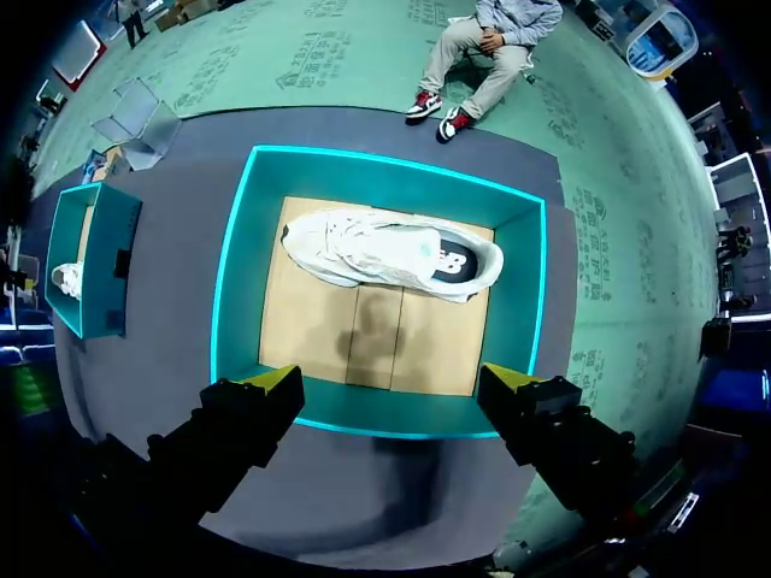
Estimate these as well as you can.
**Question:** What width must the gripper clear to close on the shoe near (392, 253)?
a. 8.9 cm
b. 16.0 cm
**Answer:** a.

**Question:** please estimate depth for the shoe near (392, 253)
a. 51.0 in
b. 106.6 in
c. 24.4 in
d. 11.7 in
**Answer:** d.

